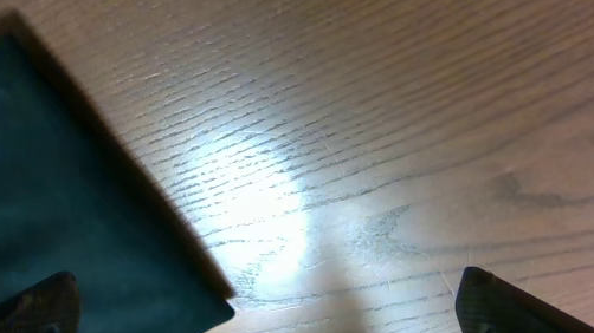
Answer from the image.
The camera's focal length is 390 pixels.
Depth of the spot at column 55, row 15 from the viewer? No need to be exact.
Answer:
around 7 inches
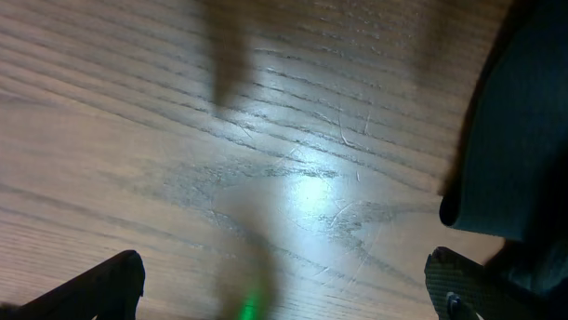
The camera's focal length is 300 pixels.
Depth of the spot at column 414, row 110 from the viewer? No need to be exact.
Answer:
around 5 inches
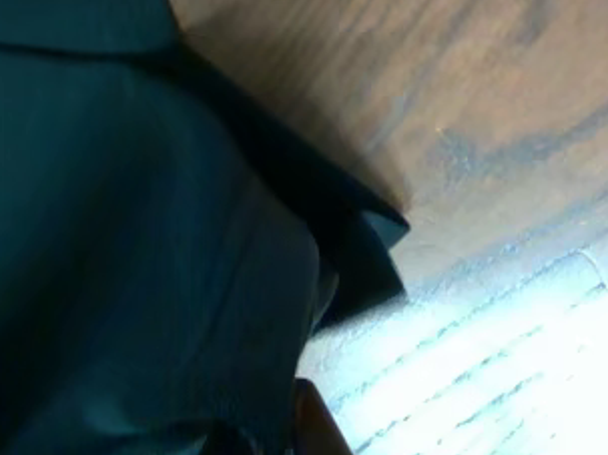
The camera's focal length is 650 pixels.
Depth of the spot at column 255, row 135 from the viewer? No need to be exact.
Answer:
around 10 inches
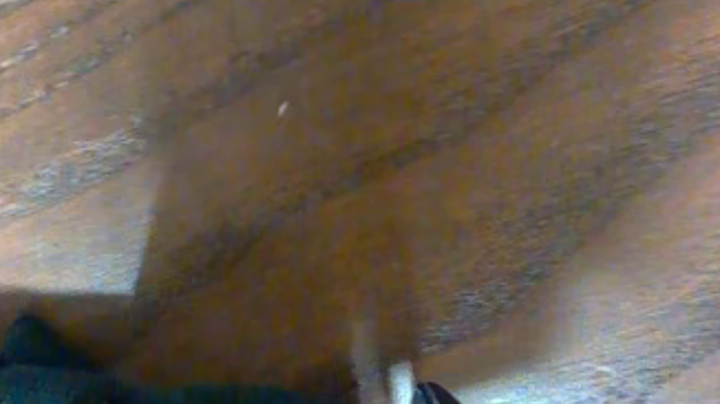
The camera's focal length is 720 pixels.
Depth of the spot at column 354, row 149 from the viewer? No need to be exact.
Answer:
around 4 inches
